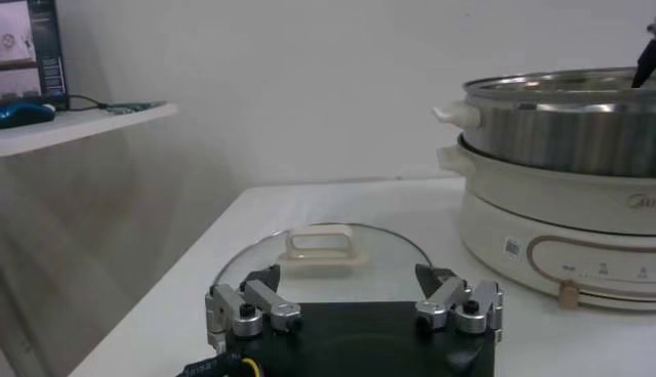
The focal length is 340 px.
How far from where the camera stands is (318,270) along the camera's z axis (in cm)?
45.3

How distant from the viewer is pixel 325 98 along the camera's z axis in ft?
2.393

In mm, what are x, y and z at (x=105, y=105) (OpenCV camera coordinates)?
(-475, -189, 713)

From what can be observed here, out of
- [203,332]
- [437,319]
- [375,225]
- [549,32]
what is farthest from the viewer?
[549,32]

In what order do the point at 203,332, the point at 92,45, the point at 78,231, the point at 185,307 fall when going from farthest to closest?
the point at 78,231 > the point at 92,45 > the point at 185,307 > the point at 203,332

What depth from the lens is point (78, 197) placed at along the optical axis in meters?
0.877

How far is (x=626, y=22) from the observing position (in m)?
0.614

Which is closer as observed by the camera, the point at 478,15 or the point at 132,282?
the point at 478,15

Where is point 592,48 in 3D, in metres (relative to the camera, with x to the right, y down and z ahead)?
(0.502, -0.275, 0.635)

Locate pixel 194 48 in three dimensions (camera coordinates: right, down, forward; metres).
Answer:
(-0.289, -0.313, 0.725)

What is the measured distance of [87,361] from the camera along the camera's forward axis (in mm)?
340

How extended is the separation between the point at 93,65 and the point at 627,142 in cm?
95.7

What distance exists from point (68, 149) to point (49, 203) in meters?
0.176

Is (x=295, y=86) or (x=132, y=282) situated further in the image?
(x=132, y=282)

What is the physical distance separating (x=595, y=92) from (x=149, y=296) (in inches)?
20.75

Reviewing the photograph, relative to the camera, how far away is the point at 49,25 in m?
0.696

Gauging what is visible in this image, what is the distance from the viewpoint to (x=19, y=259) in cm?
97.2

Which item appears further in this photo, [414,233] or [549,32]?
[549,32]

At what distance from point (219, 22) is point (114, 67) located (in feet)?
0.908

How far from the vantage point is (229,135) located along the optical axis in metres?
0.784

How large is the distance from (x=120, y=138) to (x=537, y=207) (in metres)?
0.868

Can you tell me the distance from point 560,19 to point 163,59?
31.67 inches

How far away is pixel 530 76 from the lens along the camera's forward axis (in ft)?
1.651
